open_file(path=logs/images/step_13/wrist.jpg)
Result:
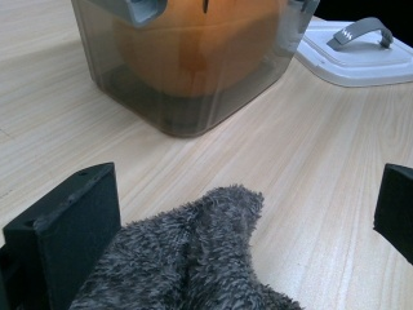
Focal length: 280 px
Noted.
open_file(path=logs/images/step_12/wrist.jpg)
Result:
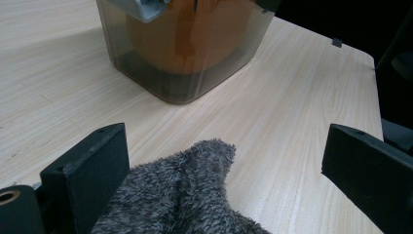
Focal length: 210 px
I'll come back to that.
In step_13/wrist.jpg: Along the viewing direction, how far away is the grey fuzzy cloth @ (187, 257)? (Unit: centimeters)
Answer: roughly 14.0 centimetres
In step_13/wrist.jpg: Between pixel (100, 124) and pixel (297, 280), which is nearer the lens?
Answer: pixel (297, 280)
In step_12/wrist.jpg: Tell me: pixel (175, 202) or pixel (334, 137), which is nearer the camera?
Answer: pixel (334, 137)
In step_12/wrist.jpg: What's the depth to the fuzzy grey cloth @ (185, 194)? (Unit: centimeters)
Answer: roughly 13.0 centimetres
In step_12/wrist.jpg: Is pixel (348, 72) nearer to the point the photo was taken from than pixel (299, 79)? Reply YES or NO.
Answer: NO
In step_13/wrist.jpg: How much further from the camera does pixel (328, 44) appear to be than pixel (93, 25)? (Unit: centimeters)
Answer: roughly 18.5 centimetres
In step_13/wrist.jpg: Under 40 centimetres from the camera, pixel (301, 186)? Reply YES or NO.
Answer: YES
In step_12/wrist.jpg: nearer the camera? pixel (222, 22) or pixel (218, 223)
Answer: pixel (218, 223)
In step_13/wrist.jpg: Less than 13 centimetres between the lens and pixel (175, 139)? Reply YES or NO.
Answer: NO
